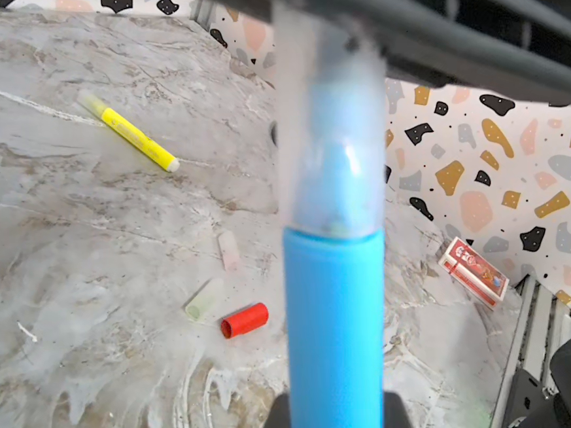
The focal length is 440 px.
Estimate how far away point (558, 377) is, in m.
0.364
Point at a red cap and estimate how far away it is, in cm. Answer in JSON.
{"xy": [241, 322], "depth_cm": 35.9}
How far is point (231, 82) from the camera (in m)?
0.685
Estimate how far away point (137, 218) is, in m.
0.403
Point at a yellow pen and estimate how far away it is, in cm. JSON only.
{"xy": [87, 99], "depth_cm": 48.8}
